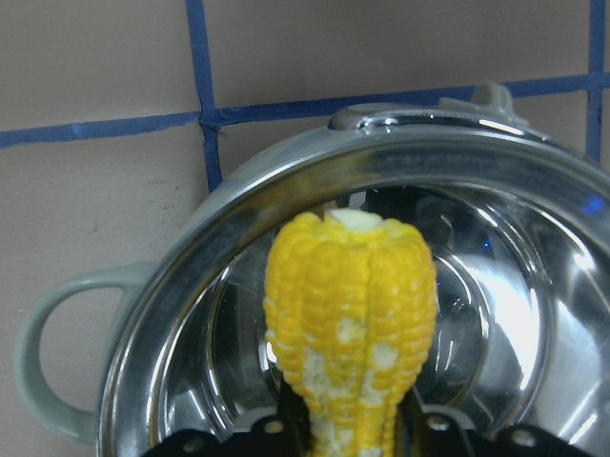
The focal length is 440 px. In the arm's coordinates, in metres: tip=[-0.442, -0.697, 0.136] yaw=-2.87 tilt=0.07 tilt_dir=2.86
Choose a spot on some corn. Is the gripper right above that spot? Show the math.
Corn: at (350, 302)
Going straight down, the gripper lands at: (315, 288)
Offset right in the image ≈ -0.004 m
Offset up in the image ≈ 0.047 m (measured parallel to the ground, though from here the point appears below the landing spot)
Image right, in the arm's axes = (cos(yaw), sin(yaw)) = (cos(-2.87), sin(-2.87)) = (-0.963, -0.268)
Image up, in the arm's axes = (-sin(yaw), cos(yaw)) = (0.268, -0.963)
Move = offset right × image right + offset up × image up = -0.004 × (-0.963, -0.268) + 0.047 × (0.268, -0.963) = (0.016, -0.044) m
Goal = tip + move = (-0.442, -0.697) + (0.016, -0.044) = (-0.426, -0.741) m
Distance to move = √(0.016² + (-0.044)²) = 0.047 m
Lined up (within 0.02 m)? 0.047 ≥ 0.02, so no
